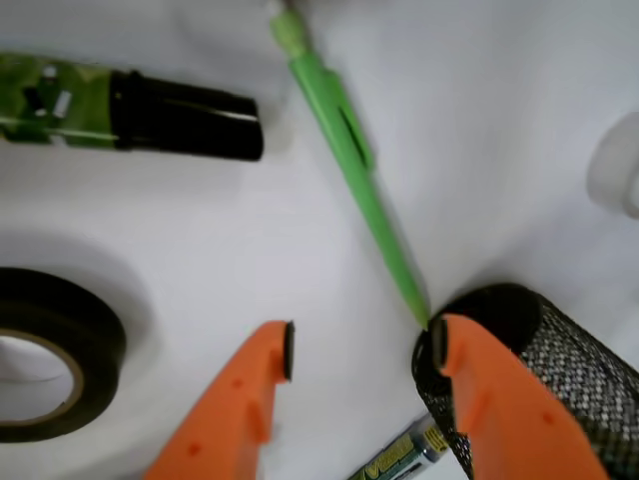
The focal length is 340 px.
the spot at (334, 405)/the spot at (158, 182) closer to camera - the spot at (158, 182)
camera depth of the spot at (322, 293) - 14.5 cm
the spot at (619, 174) camera depth - 14.8 cm
nearest pick (the spot at (522, 146), the spot at (434, 74)) - the spot at (434, 74)
the spot at (334, 294) depth estimate - 14.7 cm
